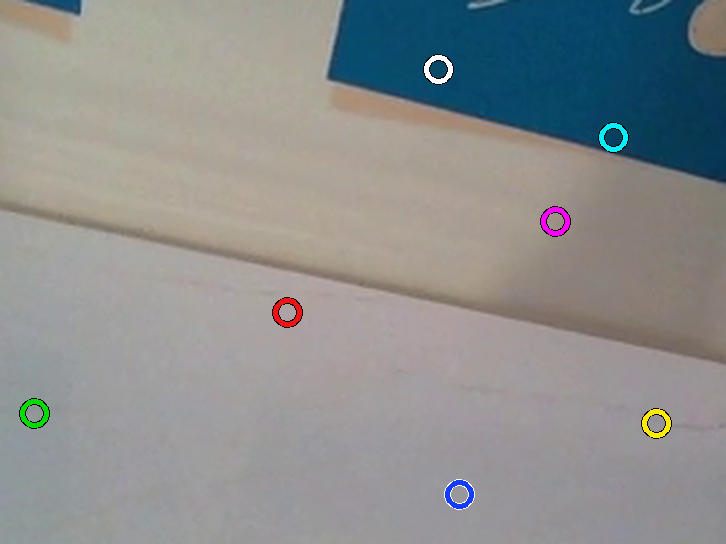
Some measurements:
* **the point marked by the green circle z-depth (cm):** 49.8
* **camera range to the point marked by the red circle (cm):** 59.0
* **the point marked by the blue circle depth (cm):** 51.2
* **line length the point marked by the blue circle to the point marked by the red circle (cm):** 15.2
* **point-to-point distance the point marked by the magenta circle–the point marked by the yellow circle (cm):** 13.7
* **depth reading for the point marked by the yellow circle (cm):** 58.5
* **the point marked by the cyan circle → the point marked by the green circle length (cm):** 33.5
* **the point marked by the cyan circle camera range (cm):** 55.5
